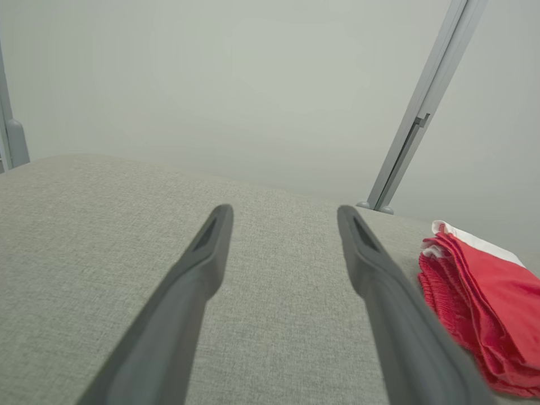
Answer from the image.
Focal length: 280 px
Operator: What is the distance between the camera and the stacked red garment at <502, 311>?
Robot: 20.7 cm.
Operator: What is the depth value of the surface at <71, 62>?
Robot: 68.2 cm.
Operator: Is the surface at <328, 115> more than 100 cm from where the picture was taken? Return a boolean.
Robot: False
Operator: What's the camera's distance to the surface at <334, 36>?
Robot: 57.0 cm.
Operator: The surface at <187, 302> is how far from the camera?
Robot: 6.9 cm.
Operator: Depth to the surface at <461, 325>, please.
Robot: 22.6 cm.
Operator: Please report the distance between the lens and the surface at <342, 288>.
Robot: 26.6 cm.
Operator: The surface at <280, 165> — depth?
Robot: 73.3 cm.
